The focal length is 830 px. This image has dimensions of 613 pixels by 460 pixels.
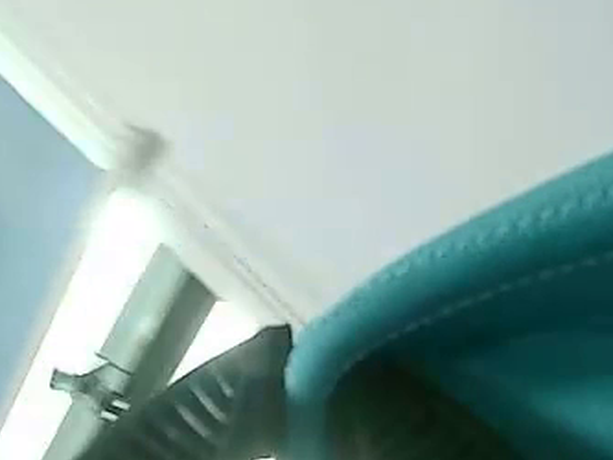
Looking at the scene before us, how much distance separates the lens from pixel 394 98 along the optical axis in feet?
1.616

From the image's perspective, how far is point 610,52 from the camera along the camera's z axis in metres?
0.452

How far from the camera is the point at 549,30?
464 millimetres

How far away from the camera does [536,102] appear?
1.523 feet
